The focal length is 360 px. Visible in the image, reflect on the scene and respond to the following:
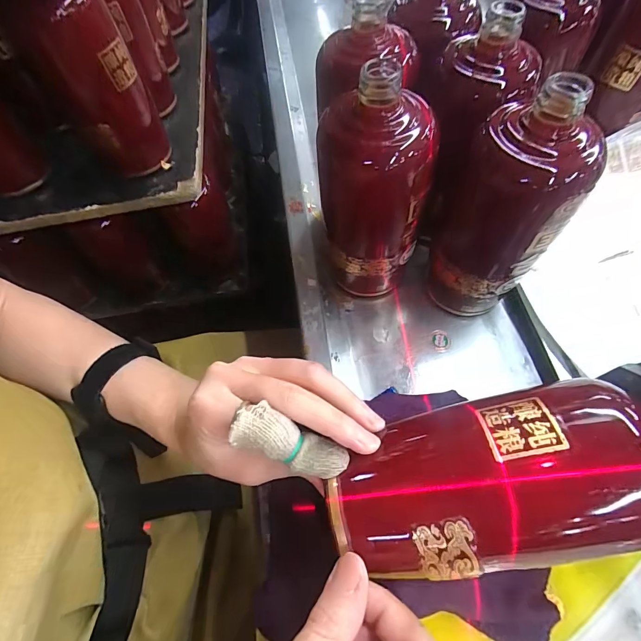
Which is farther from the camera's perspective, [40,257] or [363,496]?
[40,257]

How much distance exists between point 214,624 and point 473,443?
0.305 m

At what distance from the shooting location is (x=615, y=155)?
41.2 cm

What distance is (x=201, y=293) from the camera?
58.6 centimetres

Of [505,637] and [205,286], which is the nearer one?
[505,637]

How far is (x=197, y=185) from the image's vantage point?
1.339ft

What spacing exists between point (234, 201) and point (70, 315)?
430 millimetres

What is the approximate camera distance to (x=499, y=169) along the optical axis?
0.234m

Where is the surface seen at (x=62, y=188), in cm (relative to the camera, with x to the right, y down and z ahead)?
(-29.7, -15.2, 41.6)

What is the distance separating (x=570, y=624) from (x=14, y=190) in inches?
25.16

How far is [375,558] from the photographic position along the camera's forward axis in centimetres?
18.4

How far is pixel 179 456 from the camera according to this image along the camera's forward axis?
0.332m

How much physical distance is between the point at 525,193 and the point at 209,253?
1.472 ft

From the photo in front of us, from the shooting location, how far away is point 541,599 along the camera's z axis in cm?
22.5

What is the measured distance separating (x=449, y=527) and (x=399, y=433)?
0.051 m

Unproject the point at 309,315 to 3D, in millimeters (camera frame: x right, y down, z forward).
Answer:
(-11, -5, 347)

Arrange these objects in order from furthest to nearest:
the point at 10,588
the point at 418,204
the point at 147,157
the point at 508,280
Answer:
the point at 147,157, the point at 508,280, the point at 418,204, the point at 10,588

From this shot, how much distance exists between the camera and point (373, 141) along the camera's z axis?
0.730 feet

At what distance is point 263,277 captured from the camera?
604mm

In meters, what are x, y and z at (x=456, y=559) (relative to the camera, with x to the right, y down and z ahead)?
(0.063, 0.112, 0.169)

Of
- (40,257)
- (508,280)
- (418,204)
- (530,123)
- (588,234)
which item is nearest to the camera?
(530,123)

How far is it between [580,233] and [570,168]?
0.594ft
